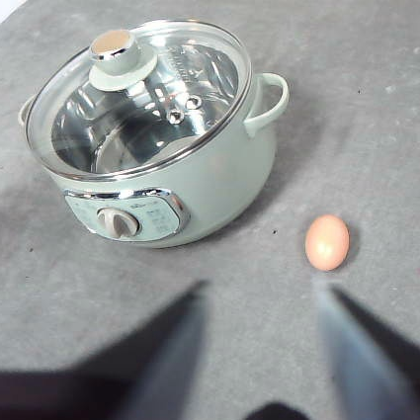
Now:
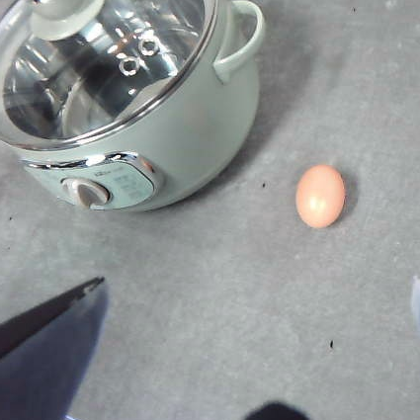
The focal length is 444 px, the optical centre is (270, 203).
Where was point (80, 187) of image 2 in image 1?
[115, 217]
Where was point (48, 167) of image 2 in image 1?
[88, 197]
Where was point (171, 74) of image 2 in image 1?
[197, 133]
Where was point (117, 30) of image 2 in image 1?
[157, 90]
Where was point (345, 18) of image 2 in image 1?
[351, 97]
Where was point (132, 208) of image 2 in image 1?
[156, 242]
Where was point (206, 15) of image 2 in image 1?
[239, 83]
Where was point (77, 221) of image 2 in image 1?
[96, 255]
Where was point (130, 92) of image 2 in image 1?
[159, 144]
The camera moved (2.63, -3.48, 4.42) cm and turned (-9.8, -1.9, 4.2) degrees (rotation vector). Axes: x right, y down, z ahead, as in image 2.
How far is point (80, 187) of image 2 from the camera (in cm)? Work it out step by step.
Match in image 1: (115, 217)
Lens distortion: small
Corrected for the turn = (115, 217) rotated by (9.8, 1.9, -4.2) degrees = (129, 152)
Disparity in x = 129 - 80 = 49 px
Pixels from centre = 129 - 270 = -141 px
Depth = (focal length * move right - pixels from centre * move ahead) / disparity = (444 * 2.63 - (-141) * 4.42) / 49 = (1167.72 - (-623.22)) / 49 = 1790.94 / 49 = 36.5 cm
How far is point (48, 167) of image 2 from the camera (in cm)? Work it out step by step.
Match in image 1: (88, 197)
Lens distortion: small
Corrected for the turn = (88, 197) rotated by (9.8, 1.9, -4.2) degrees = (100, 134)
Disparity in x = 100 - 48 = 52 px
Pixels from centre = 100 - 270 = -170 px
Depth = (focal length * move right - pixels from centre * move ahead) / disparity = (444 * 2.63 - (-170) * 4.42) / 52 = (1167.72 - (-751.4)) / 52 = 1919.12 / 52 = 36.9 cm
